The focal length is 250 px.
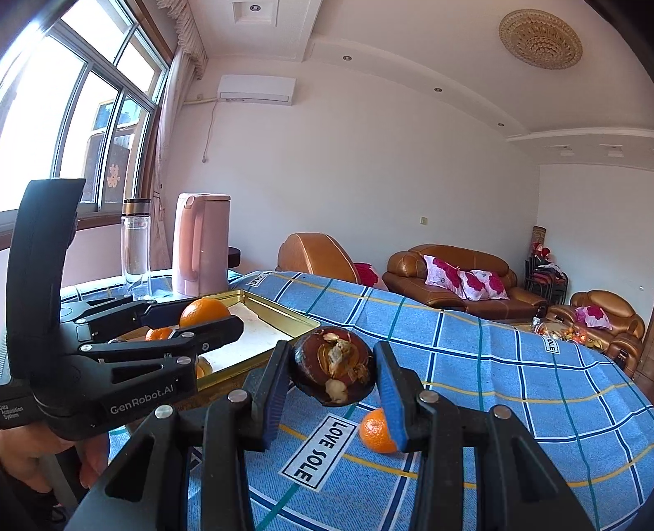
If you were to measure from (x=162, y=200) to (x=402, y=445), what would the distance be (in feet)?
8.681

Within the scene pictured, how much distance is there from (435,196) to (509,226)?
5.005ft

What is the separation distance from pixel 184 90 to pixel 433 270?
10.320 feet

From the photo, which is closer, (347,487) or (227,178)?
(347,487)

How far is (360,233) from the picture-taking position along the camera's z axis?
2.717m

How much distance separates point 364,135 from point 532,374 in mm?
2746

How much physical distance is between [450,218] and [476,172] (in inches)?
33.50

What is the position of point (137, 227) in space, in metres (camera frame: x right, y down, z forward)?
(-0.356, -0.078, 0.375)

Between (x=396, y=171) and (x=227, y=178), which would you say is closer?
(x=227, y=178)

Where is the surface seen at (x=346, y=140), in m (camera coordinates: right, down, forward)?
(0.199, -1.342, 2.478)

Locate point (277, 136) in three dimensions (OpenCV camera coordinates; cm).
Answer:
(-50.4, -132.9, 232.7)

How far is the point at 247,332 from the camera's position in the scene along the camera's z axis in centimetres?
37.7

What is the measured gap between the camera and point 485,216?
3.005 m

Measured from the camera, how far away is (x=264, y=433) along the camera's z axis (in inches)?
2.45

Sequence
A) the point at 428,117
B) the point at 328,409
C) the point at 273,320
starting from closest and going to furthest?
the point at 328,409, the point at 273,320, the point at 428,117

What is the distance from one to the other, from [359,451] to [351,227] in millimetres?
2577

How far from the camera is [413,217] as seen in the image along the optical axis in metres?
2.805

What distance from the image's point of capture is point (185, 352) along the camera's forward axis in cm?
11.2

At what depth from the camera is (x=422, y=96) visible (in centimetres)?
251.0

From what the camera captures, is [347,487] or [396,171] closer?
[347,487]

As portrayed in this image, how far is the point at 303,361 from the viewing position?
0.101m

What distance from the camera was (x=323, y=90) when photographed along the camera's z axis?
229.0 centimetres

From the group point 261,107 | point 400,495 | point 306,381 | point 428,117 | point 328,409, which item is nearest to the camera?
point 306,381
